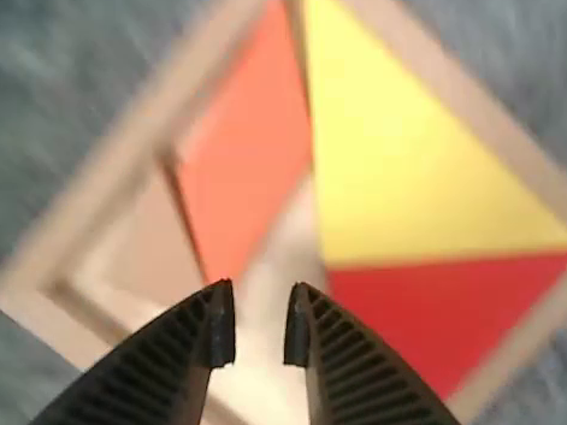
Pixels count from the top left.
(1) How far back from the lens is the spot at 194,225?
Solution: Roughly 14.0 cm
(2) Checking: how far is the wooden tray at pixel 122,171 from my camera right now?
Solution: Roughly 13.3 cm
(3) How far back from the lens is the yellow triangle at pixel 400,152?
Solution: Roughly 13.9 cm
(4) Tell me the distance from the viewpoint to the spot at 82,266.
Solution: Roughly 14.2 cm
